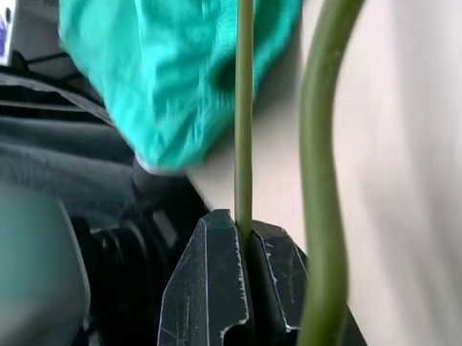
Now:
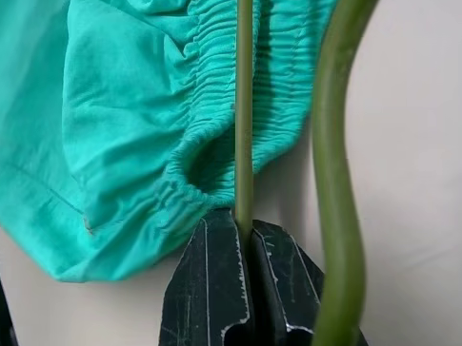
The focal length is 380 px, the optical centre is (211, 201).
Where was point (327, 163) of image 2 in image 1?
moved
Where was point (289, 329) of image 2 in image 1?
on the gripper
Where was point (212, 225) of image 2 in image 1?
on the gripper
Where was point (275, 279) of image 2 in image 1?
on the gripper
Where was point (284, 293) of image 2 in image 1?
on the gripper
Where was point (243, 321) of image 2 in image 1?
on the gripper
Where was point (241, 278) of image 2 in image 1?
on the gripper
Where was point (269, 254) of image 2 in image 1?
on the gripper
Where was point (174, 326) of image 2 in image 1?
on the gripper
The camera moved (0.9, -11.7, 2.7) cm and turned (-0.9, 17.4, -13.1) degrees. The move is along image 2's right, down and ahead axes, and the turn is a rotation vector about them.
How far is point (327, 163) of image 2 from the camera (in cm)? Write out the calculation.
Same point in image 1: it moved, so can't triangulate
Estimated depth: about 5.5 cm
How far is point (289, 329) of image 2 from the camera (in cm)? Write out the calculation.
Same point in image 1: it moves with the camera, so can't triangulate
Estimated depth: about 5.7 cm
